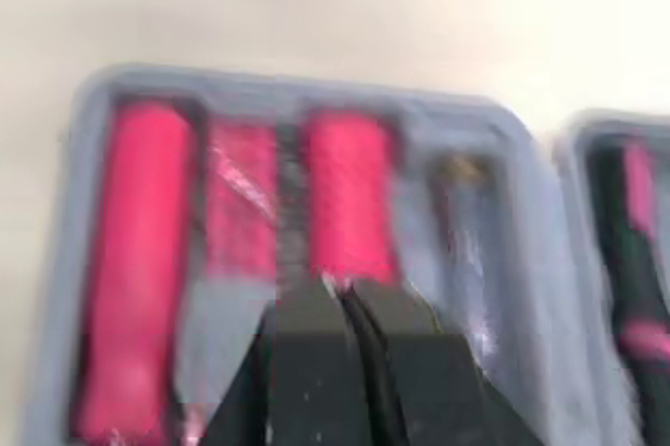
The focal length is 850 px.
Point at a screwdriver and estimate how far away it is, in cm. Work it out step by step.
Location: (138, 235)
Opposite edges: (74, 421), (168, 429)
Size in pixels = √((168 − 74)² + (429 − 421)²) = 94 px
Actual size ≈ 2.1 cm
Distance = focal length × actual size ÷ size in pixels = 850 × 2.1 ÷ 94 = 19.0 cm
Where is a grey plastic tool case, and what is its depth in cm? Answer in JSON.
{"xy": [561, 371], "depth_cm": 18.9}
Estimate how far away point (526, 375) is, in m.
0.190
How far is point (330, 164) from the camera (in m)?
0.213
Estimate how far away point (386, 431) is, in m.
0.067
